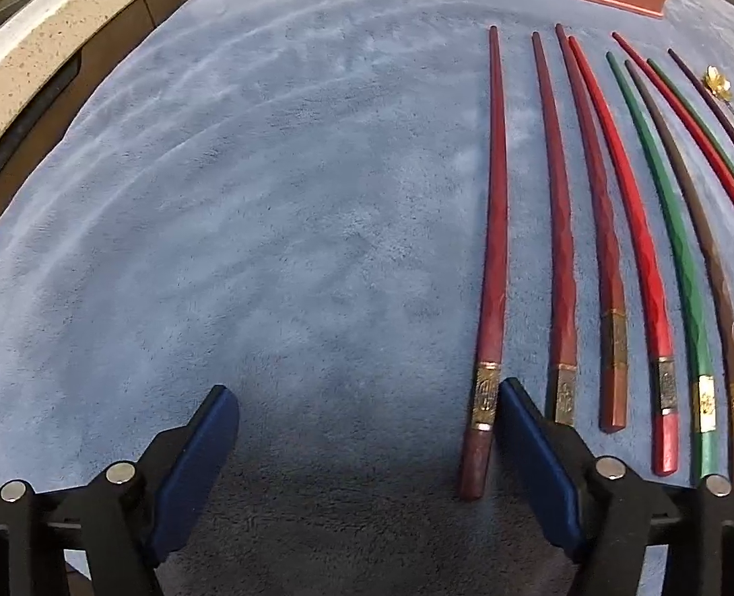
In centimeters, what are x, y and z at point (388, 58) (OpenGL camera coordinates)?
(1.1, 12.0, -18.4)

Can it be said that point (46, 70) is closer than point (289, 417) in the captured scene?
No

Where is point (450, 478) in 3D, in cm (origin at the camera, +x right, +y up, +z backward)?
(2.3, -5.0, -10.6)

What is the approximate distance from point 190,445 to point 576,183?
160 millimetres

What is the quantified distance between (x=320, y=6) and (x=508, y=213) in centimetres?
19.2

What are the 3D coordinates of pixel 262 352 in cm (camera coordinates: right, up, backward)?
(-3.2, -1.7, -12.3)

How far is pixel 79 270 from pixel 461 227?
14.9 cm

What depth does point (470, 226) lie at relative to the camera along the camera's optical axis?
0.139 metres

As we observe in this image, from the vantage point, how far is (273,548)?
0.099 m

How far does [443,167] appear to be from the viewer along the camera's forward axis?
151mm

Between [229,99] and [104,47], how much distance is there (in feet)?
0.595

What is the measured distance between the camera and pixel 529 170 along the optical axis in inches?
5.89

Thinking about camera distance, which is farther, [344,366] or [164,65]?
[164,65]

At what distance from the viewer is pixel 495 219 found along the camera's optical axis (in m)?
0.138

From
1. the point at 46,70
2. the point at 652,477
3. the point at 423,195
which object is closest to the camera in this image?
the point at 652,477

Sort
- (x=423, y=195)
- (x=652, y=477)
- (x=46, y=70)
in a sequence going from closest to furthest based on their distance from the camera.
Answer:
1. (x=652, y=477)
2. (x=423, y=195)
3. (x=46, y=70)

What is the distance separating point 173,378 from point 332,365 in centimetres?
5.2

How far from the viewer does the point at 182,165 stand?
157 mm

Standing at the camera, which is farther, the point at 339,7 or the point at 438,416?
the point at 339,7

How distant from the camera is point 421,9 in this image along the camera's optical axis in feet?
0.689

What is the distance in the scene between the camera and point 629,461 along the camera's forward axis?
10.3cm

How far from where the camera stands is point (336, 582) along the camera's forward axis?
9.4cm

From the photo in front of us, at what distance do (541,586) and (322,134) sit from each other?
180mm
